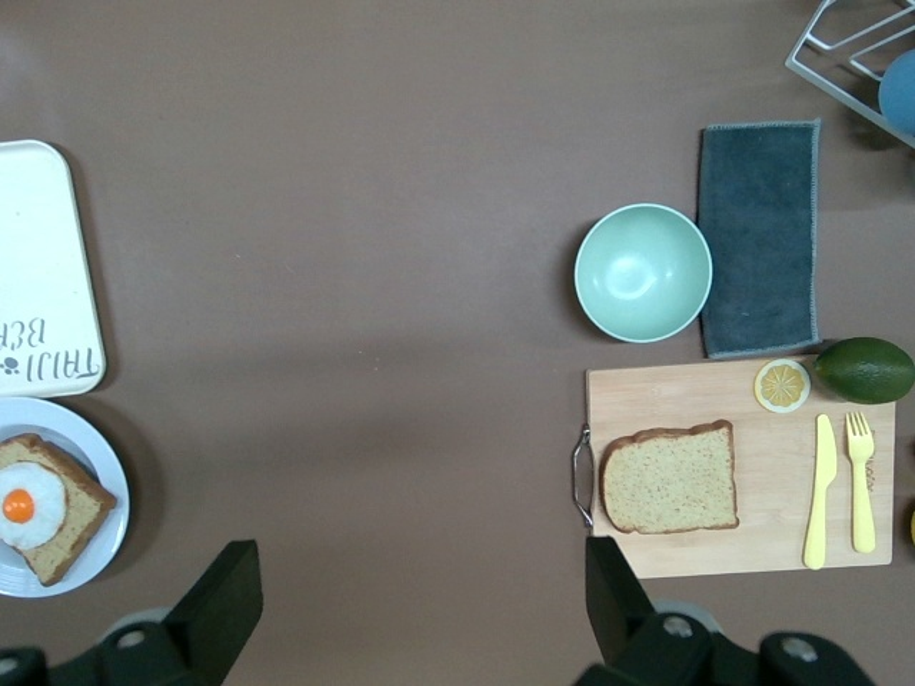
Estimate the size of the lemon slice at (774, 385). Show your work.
Real span: about 5.9 cm
Edges: (754, 385), (809, 385)
Apparent span = 809 - 754 = 55 px
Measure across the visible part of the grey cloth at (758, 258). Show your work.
Real span: about 23.8 cm
Edges: (758, 123), (759, 354)
Apparent span = sqrt((759 - 758)^2 + (354 - 123)^2) = 231 px
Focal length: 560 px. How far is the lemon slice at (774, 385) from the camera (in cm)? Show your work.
Depth = focal length * real span / apparent span = 560 * 5.9 / 55 = 60.1 cm
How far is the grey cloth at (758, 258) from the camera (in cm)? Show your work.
Depth = focal length * real span / apparent span = 560 * 23.8 / 231 = 57.7 cm
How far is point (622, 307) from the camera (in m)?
0.572
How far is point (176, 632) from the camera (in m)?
0.112
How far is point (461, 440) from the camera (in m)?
0.602
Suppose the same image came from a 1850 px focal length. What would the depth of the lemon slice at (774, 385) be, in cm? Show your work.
Depth = focal length * real span / apparent span = 1850 * 5.9 / 55 = 198.5 cm
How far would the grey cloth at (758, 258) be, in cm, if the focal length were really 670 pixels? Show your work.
Depth = focal length * real span / apparent span = 670 * 23.8 / 231 = 69.0 cm
